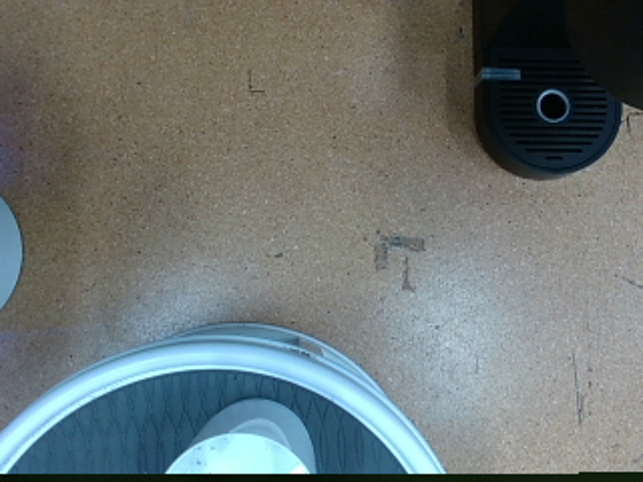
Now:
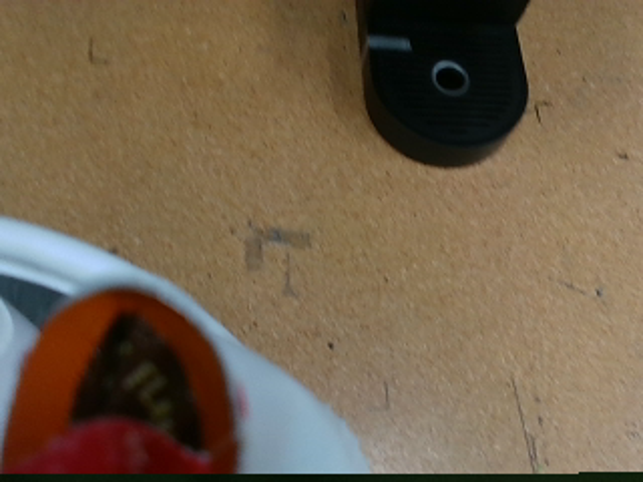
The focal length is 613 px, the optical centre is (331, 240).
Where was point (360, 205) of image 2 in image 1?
[465, 215]
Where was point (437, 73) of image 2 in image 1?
[541, 100]
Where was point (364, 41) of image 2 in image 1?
[479, 68]
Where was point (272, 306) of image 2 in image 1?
[395, 297]
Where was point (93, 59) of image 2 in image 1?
[252, 90]
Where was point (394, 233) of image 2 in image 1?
[491, 238]
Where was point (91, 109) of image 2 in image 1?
[255, 137]
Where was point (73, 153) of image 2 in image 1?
[246, 177]
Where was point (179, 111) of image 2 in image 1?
[322, 135]
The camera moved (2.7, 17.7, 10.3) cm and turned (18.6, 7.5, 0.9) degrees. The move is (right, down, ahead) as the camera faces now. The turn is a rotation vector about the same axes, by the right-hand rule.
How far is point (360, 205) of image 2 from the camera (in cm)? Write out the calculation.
In image 1: (465, 215)
Lens distortion: small
Without the rotation = (465, 215) rotated by (-18.6, -7.5, -0.9) degrees = (387, 416)
Shift in y = 416 - 205 = 211 px
Pixels from centre = 416 - 240 = 176 px
Depth = (focal length * move down - pixels from centre * move ahead) / shift = (613 * 17.7 - 176 * 10.3) / 211 = (10850.1 - 1812.8) / 211 = 9037.3 / 211 = 42.8 cm
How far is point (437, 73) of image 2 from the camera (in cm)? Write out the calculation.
In image 1: (541, 100)
Lens distortion: small
Without the rotation = (541, 100) rotated by (-18.6, -7.5, -0.9) degrees = (450, 301)
Shift in y = 301 - 73 = 228 px
Pixels from centre = 301 - 240 = 61 px
Depth = (focal length * move down - pixels from centre * move ahead) / shift = (613 * 17.7 - 61 * 10.3) / 228 = (10850.1 - 628.3) / 228 = 10221.8 / 228 = 44.8 cm
